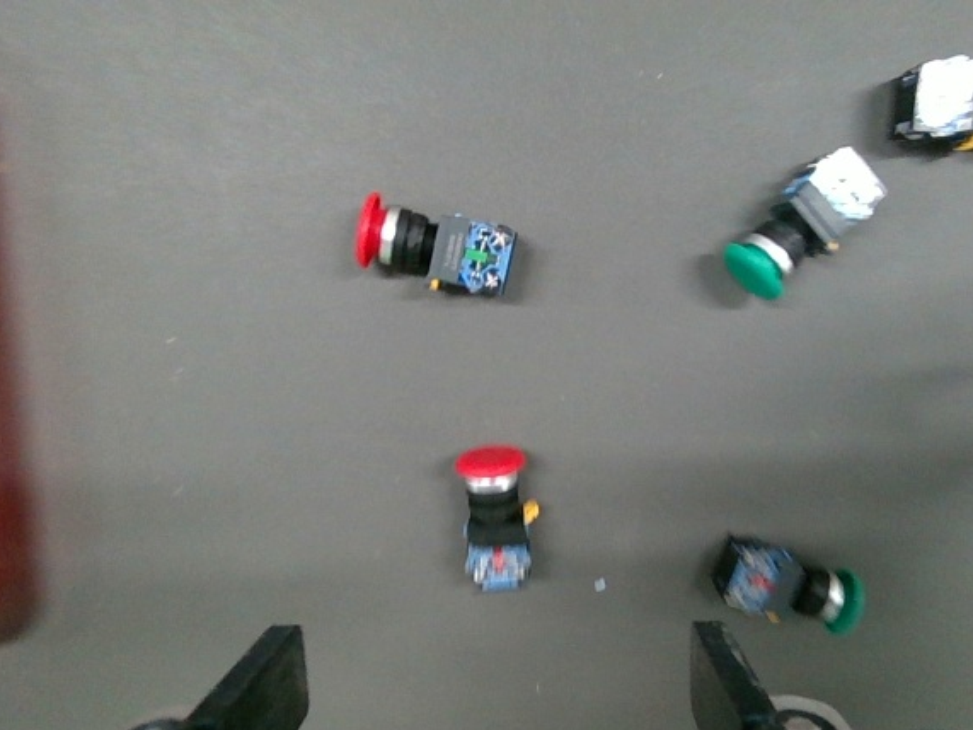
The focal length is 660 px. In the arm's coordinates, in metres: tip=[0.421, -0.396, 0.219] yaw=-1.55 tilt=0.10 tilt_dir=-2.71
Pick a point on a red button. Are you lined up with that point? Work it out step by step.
Red button: pixel (491, 512)
Spot straight below the gripper: (507, 467)
Error right in the image ≈ -0.010 m
Error up in the image ≈ -0.026 m
Image right, in the arm's axes = (cos(yaw), sin(yaw)) = (cos(-1.55), sin(-1.55)) = (0.021, -1.000)
Image up, in the arm's axes = (-sin(yaw), cos(yaw)) = (1.000, 0.021)
Move = error right × image right + error up × image up = -0.010 × (0.021, -1.000) + (-0.026) × (1.000, 0.021) = (-0.026, 0.009) m
Target = tip + move = (0.421, -0.396) + (-0.026, 0.009) = (0.395, -0.387) m
Length of the move = √((-0.026)² + 0.009²) = 0.028 m
Lined up (within 0.02 m)? 0.028 ≥ 0.02, so no
